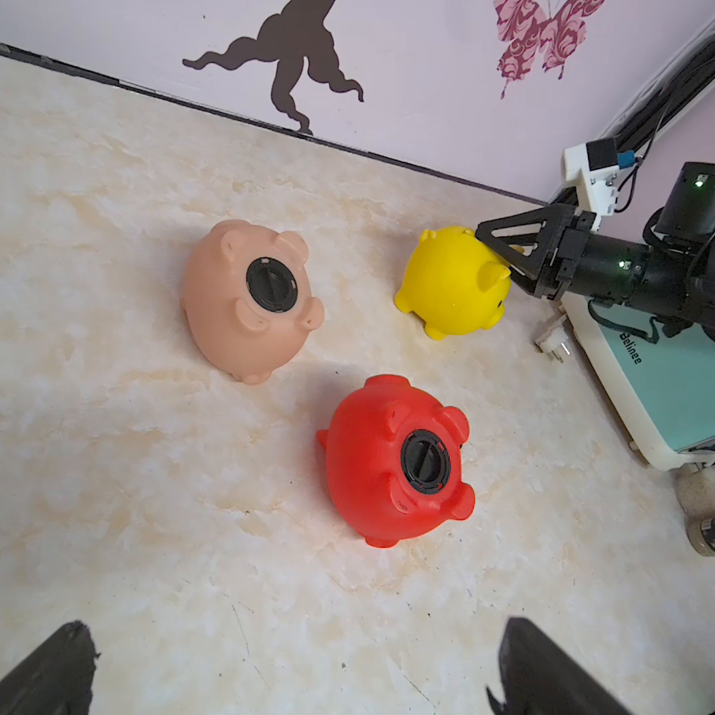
Moving a pointer rightward across the image, is the peach-pink piggy bank located at [253, 309] reached after the red piggy bank located at [393, 439]? no
Between the red piggy bank located at [393, 439] and the peach-pink piggy bank located at [253, 309], which would min() with key set to pixel x return, the red piggy bank located at [393, 439] or the peach-pink piggy bank located at [253, 309]? the peach-pink piggy bank
A robot reported the yellow piggy bank located at [457, 275] as the more distant object compared with the red piggy bank located at [393, 439]. Was that report accurate? yes
